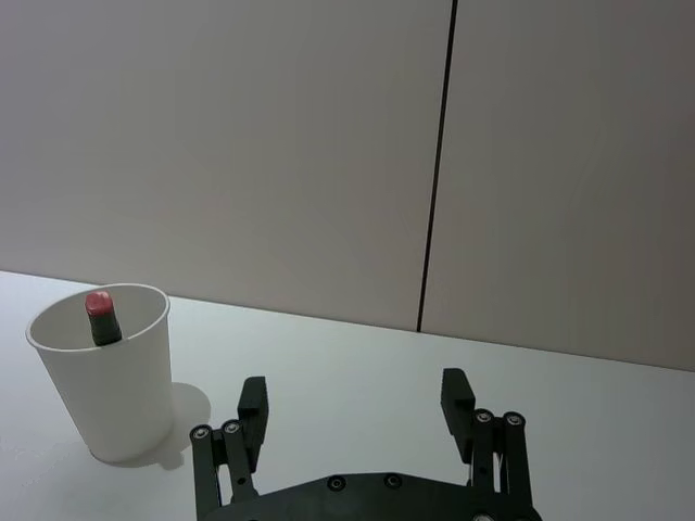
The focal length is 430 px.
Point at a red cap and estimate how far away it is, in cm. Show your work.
Location: (98, 303)
Endpoints: (85, 306), (111, 300)
Size in the image = sqrt((111 - 85)^2 + (306 - 300)^2) = 27 px
True size ≈ 1.4 cm
Depth = focal length * true size / size in the image = 430 * 1.4 / 27 = 22.3 cm
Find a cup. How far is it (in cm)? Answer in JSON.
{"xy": [114, 385], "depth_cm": 27.9}
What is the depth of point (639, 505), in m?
0.305
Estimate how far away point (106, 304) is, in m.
0.243
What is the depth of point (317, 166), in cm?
43.3
